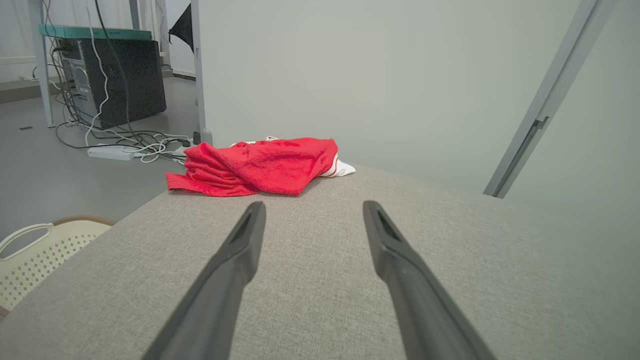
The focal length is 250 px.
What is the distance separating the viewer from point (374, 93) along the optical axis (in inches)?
27.88

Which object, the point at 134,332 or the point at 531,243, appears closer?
the point at 134,332

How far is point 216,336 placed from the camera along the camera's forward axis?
0.190ft

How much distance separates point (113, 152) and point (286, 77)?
0.982m

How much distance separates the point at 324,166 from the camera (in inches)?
15.73

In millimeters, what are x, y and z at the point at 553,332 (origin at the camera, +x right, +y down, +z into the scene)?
(211, 142, 209)

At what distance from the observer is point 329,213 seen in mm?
325

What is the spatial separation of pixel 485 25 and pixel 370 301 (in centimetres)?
68.4

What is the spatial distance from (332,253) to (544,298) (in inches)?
8.64

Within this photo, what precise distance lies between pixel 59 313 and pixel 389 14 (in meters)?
0.775

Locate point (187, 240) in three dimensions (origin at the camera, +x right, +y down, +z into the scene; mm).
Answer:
(-138, 70, 262)

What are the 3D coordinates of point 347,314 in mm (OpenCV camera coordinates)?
(24, 118, 207)

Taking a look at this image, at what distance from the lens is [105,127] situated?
51.43 inches

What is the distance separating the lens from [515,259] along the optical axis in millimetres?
288

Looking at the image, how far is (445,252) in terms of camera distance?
11.19 inches

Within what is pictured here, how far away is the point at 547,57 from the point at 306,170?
651 mm

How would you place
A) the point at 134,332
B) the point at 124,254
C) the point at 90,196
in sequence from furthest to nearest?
the point at 90,196 > the point at 124,254 > the point at 134,332

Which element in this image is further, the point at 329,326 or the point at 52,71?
the point at 52,71

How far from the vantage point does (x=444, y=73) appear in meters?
0.639

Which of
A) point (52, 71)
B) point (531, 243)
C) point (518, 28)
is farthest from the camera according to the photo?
point (52, 71)

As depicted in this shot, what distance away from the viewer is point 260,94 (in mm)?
805

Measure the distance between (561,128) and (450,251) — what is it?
24.19 inches

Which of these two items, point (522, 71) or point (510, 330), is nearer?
point (510, 330)
